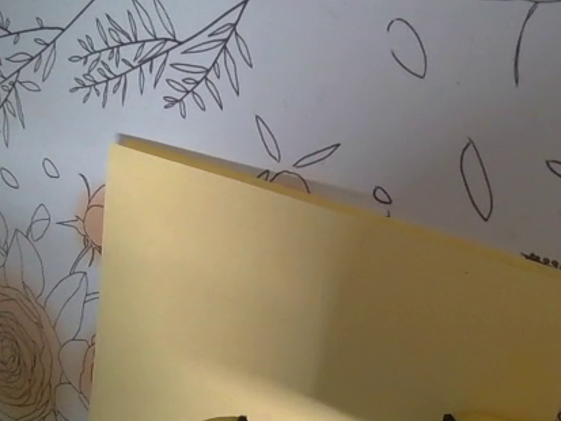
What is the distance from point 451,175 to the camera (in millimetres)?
85

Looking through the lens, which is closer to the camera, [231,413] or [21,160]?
[231,413]

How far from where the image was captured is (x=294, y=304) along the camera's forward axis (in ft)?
0.332

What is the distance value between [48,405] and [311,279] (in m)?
0.090

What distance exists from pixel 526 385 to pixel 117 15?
0.108 metres

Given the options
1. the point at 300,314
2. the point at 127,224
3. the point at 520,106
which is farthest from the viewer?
the point at 127,224

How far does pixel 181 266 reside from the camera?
4.51 inches

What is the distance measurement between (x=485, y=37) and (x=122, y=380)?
108 millimetres

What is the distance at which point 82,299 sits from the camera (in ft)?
0.436

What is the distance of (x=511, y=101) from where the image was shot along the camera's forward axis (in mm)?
79

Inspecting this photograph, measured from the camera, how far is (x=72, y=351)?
13.7 centimetres

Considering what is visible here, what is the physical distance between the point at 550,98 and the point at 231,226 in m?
0.062

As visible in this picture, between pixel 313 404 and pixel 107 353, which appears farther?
pixel 107 353

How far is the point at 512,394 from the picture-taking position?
82 mm

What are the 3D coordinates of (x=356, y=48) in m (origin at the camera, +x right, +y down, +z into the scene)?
(0.013, -0.028, 0.091)

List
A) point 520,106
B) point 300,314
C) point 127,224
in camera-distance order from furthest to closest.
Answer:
point 127,224, point 300,314, point 520,106

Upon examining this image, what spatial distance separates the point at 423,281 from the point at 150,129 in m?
0.066

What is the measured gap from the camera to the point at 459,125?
0.275 feet

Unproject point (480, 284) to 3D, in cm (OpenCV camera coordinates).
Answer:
(3.3, 1.2, 8.3)

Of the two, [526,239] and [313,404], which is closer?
[526,239]

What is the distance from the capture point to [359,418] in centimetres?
9.7

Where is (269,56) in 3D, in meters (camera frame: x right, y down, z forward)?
(-0.002, -0.028, 0.100)

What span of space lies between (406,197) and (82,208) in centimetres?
7.9
